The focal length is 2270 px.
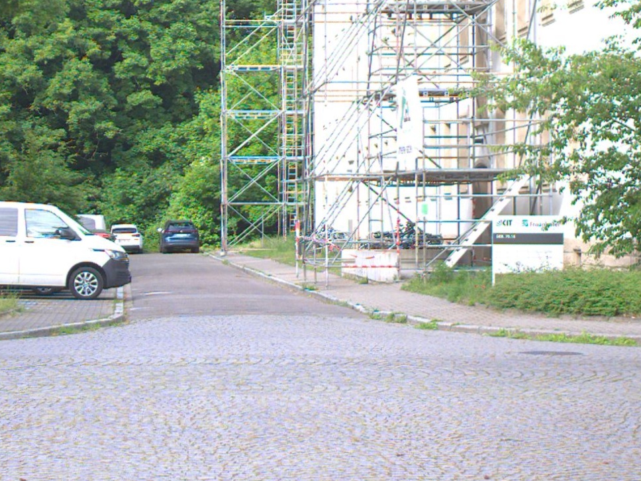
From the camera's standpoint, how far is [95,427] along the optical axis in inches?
630

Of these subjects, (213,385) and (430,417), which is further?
(213,385)

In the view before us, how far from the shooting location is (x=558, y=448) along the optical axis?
15.0m

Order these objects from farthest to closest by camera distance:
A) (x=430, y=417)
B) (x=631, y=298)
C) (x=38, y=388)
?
(x=631, y=298) → (x=38, y=388) → (x=430, y=417)

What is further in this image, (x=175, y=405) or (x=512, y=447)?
(x=175, y=405)

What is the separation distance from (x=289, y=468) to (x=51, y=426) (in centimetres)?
304

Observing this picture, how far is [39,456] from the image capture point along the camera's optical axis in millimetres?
14178

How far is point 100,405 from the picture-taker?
58.1 feet

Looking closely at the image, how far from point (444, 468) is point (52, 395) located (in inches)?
234

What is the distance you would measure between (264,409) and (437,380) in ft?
12.5

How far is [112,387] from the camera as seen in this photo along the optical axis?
19.6 m

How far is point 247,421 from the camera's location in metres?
16.6

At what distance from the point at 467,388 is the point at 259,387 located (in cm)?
183

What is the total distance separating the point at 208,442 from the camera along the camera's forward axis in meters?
15.0

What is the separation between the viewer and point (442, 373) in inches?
852

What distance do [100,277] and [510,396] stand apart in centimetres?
2703

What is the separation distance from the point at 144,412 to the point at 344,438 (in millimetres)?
2366

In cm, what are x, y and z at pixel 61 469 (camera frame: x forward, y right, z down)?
(1338, -153, 135)

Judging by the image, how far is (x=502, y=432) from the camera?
15888mm

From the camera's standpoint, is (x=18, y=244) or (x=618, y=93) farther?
(x=18, y=244)

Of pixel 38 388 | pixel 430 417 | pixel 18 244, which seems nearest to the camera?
pixel 430 417

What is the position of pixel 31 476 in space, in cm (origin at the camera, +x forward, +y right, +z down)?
(1301, -167, 135)

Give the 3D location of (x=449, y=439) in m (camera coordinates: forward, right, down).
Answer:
(15.37, 0.87, 1.33)
